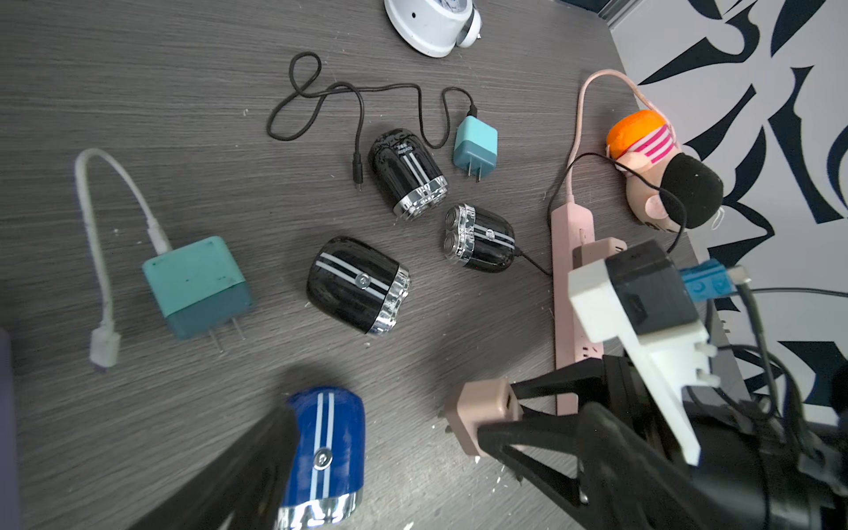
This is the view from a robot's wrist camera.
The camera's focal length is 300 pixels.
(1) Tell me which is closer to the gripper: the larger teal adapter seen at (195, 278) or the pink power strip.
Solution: The larger teal adapter
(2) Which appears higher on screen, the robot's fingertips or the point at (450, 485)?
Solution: The robot's fingertips
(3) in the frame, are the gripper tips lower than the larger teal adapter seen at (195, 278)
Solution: Yes
